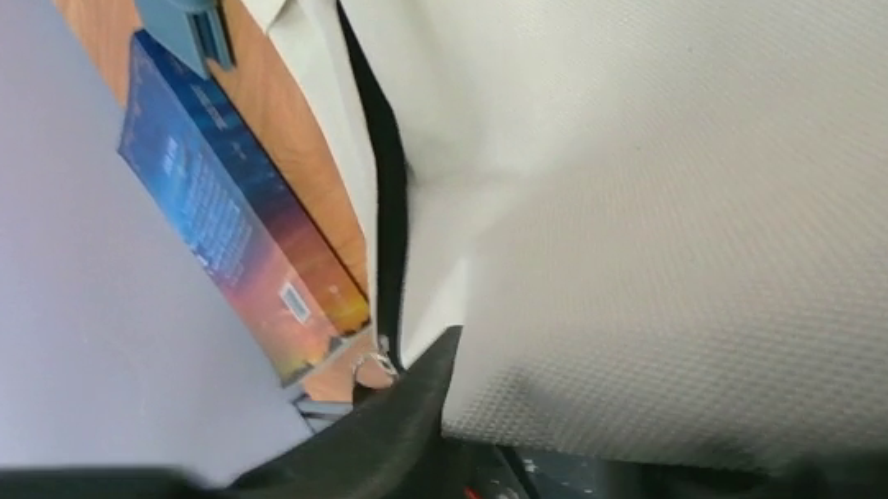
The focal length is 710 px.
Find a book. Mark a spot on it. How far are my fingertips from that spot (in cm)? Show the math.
Where the fingertips would meet: at (506, 351), depth ≈ 14.9 cm
Book: at (220, 191), depth ≈ 41.6 cm
Forward = object depth − fingertip depth = 41.6 − 14.9 = 26.7 cm
Right of the fingertips ≈ -18.0 cm
Down from the fingertips ≈ -6.2 cm
Distance = √(forward² + right² + down²) = √(26.7² + (-18.0)² + (-6.2)²) = 32.8 cm
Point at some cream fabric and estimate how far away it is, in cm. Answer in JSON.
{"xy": [819, 114], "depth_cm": 11.1}
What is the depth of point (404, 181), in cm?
22.0
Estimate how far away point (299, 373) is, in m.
0.477
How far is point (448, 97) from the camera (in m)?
0.198
